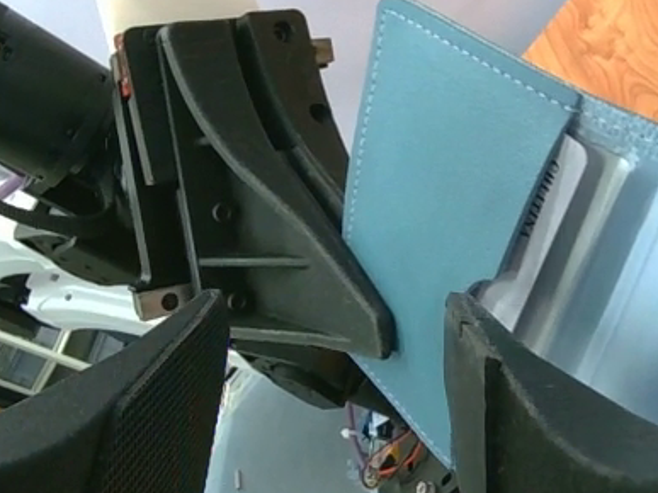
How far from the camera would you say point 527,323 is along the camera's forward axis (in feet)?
0.496

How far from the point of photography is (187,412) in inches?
4.42

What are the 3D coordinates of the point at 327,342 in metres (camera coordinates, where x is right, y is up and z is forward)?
(0.000, -0.027, 0.208)

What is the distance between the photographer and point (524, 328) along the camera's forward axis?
0.153 m

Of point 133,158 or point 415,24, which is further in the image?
point 133,158

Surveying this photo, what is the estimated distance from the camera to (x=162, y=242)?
250 mm

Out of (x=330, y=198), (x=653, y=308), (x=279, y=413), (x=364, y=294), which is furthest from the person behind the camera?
(x=279, y=413)

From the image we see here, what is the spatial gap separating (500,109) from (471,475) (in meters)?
0.072

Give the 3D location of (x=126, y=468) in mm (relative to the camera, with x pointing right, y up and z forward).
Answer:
(-23, -25, 84)

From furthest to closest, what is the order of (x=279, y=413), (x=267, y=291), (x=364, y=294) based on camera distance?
(x=279, y=413)
(x=267, y=291)
(x=364, y=294)

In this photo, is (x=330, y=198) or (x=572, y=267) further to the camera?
(x=330, y=198)

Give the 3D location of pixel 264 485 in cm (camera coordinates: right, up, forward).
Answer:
(-6.6, -24.9, 78.0)

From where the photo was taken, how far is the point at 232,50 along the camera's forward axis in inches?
9.20

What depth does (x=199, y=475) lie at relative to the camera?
12.0 cm

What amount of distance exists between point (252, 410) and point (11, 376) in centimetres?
397.5

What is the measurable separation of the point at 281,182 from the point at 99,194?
0.507 feet

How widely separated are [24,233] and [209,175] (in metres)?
0.197

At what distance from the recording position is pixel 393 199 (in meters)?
0.179

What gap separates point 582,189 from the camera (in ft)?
0.435

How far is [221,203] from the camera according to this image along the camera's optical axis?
0.239m

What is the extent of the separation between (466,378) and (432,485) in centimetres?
40.7

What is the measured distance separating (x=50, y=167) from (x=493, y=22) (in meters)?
0.494

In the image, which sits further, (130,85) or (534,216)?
(130,85)
